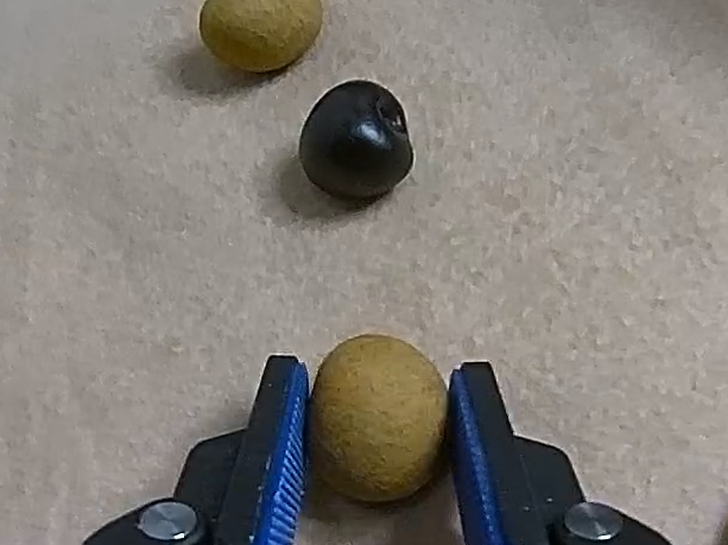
Looking at this image, is the dark purple-black fruit seen at (354, 137) too wide for a gripper whose fingers open to 35 millimetres? Return a boolean. Answer: false
Down or up in the picture: which way must the dark purple-black fruit seen at (354, 137) go to end up at the tan-yellow longan? Answer: down
